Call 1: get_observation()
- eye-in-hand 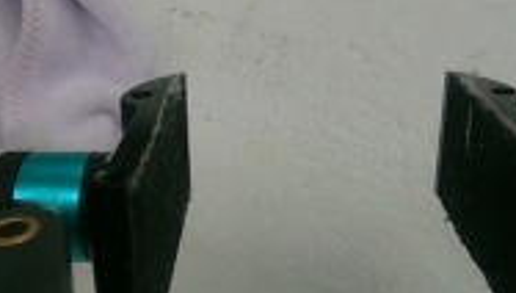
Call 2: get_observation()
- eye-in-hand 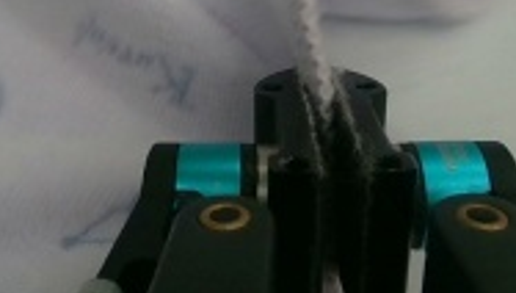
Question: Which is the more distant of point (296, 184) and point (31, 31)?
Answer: Point (31, 31).

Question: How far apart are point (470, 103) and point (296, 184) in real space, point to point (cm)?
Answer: Roughly 8.8 cm.

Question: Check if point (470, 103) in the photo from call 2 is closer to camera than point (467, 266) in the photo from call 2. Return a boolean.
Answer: False

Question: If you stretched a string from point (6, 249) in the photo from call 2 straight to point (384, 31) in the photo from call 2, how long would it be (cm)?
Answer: Roughly 10.4 cm.

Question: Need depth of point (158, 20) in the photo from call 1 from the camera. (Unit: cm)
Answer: Roughly 19.3 cm.

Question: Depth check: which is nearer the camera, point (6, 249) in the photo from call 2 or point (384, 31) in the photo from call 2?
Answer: Point (6, 249) in the photo from call 2.

